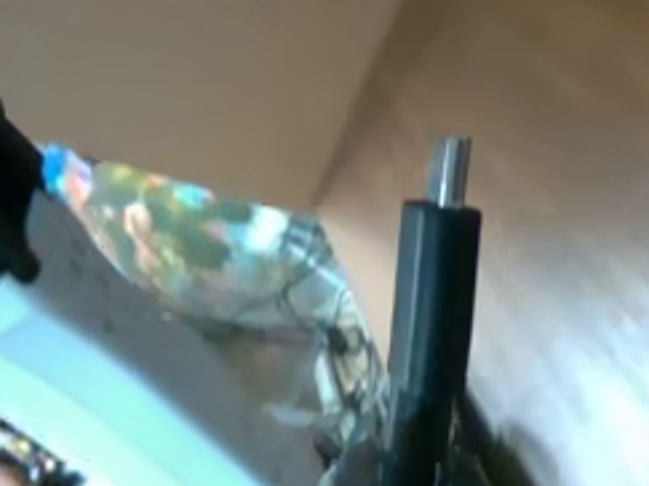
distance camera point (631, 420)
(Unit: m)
0.440 m

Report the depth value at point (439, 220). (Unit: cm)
9.5 cm

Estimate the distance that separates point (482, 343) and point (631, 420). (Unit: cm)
15.8 cm

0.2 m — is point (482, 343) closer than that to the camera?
no

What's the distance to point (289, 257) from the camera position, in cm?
285.0 cm

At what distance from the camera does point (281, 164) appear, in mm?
942 mm

